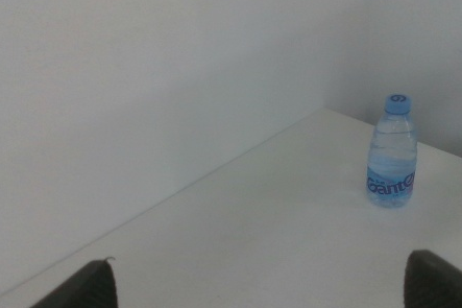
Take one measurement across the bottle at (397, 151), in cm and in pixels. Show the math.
Actual size ≈ 6.0 cm
Endpoints: (369, 148), (416, 153)
Size in pixels = √((416 - 369)² + (153 - 148)²) = 47 px
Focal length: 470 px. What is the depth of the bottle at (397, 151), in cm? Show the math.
Depth = focal length × actual size / size in pixels = 470 × 6.0 / 47 = 60.0 cm
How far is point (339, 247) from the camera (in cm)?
62.1
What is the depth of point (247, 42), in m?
0.749
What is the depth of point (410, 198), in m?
0.679
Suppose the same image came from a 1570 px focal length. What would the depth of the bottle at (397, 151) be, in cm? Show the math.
Depth = focal length × actual size / size in pixels = 1570 × 6.0 / 47 = 200.4 cm
